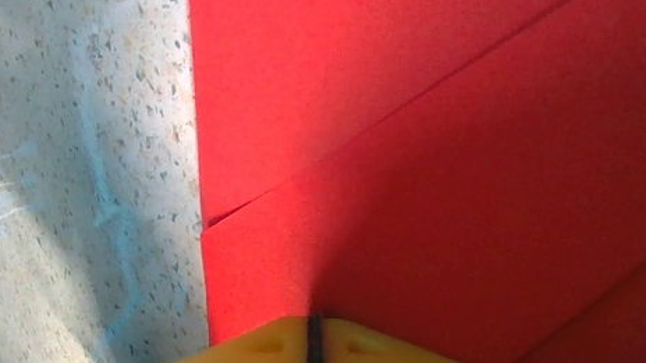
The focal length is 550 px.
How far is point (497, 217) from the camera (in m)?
0.06
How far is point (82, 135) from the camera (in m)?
0.15
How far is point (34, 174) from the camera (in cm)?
19.5
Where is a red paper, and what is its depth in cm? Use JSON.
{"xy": [475, 220], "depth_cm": 6.5}
